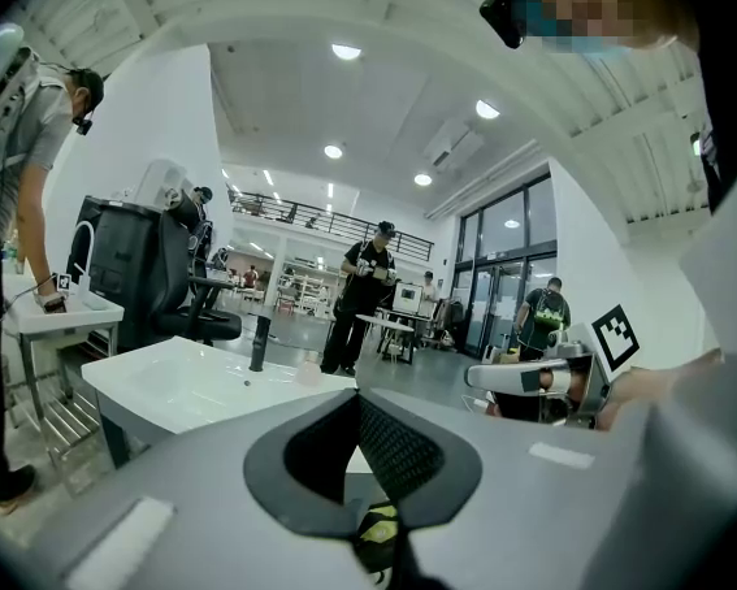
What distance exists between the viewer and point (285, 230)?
17.926ft

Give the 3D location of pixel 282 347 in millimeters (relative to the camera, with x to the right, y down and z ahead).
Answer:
(-1044, 648, 2215)

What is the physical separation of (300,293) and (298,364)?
154.41 inches

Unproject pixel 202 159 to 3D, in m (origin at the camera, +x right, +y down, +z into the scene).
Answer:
(-2.433, -2.060, 1.986)

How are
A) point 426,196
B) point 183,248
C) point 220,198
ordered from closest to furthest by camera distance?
point 183,248, point 220,198, point 426,196

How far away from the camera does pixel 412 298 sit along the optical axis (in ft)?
9.625

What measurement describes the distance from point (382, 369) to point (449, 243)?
5.193 m

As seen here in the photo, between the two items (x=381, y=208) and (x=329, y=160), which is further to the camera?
(x=381, y=208)

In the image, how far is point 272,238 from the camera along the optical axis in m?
5.545

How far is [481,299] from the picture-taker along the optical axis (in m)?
4.884

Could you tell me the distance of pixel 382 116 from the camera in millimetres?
3967

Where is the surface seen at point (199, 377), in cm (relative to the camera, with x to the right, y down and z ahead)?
(-45.2, 22.5, 39.7)

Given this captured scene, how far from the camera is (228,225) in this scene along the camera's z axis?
3529mm

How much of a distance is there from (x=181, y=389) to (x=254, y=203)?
7.186 meters

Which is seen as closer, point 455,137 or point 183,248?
point 183,248

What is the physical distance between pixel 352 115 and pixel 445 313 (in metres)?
5.807

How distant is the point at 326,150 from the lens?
4.552 metres

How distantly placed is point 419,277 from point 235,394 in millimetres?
6514

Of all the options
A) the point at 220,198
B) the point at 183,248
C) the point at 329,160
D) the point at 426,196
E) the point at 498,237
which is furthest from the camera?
the point at 426,196

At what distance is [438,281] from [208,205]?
635.3 cm

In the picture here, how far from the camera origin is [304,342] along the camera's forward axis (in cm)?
274.0

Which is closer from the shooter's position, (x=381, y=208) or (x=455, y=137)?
(x=455, y=137)

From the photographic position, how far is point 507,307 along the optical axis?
159.56 inches
